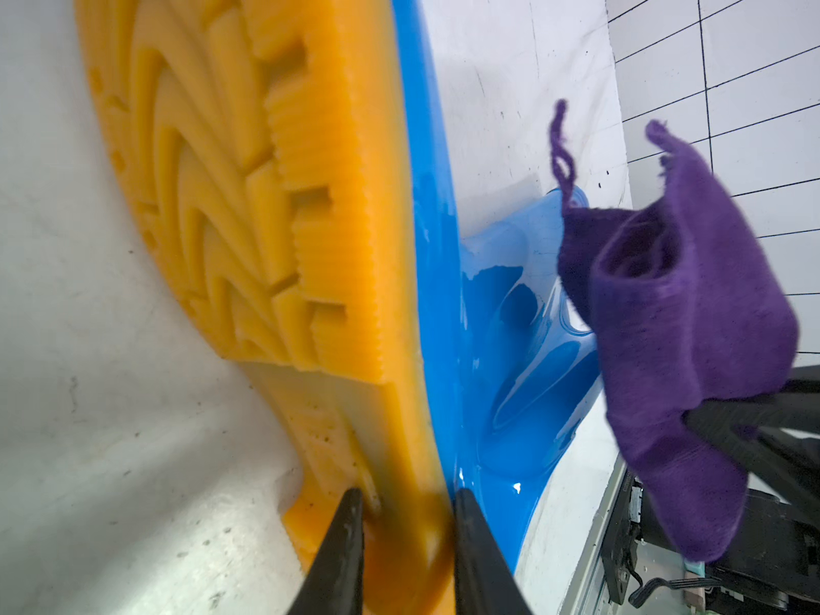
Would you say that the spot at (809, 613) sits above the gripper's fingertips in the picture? no
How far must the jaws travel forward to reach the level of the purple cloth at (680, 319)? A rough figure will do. 4 cm
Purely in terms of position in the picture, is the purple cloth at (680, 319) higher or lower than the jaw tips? higher
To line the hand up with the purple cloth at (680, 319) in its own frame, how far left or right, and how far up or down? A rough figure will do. right: 10 cm, up: 3 cm
